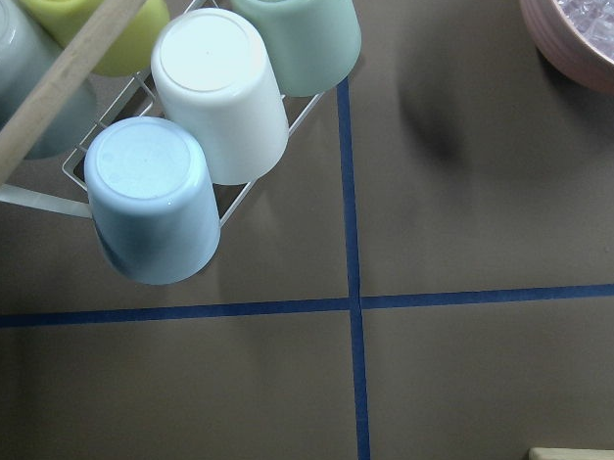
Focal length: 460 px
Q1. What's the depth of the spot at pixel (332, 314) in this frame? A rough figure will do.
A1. 37 cm, roughly.

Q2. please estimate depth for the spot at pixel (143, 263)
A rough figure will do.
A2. 26 cm or so.

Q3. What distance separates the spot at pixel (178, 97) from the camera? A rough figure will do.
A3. It's 22 cm away.

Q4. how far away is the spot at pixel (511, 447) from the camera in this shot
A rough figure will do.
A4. 36 cm from the camera.

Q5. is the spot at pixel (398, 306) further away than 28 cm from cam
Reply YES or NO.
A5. YES

